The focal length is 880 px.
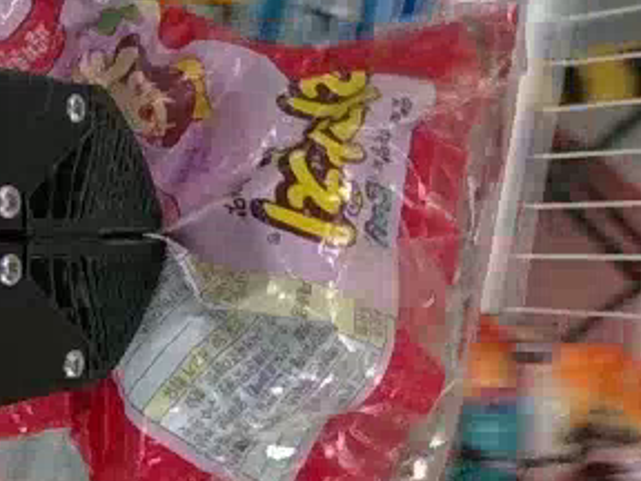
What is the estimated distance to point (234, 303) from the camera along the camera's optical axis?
7.16 inches

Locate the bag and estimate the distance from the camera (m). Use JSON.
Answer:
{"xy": [337, 415], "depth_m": 0.190}

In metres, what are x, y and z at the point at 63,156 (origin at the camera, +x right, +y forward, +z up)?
(-0.042, 0.153, 0.014)

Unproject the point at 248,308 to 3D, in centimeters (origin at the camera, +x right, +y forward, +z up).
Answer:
(-1.4, 18.2, -1.4)

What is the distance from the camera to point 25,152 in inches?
5.70

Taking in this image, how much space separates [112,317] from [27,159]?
3.5 cm

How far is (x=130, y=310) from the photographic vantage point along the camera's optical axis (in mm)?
172

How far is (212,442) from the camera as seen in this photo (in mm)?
186

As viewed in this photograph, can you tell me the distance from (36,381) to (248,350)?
4.6cm

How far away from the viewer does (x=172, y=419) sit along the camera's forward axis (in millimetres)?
183

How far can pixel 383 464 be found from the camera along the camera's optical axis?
7.59 inches

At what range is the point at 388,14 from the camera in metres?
0.444

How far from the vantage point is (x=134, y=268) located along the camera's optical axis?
17.3 cm
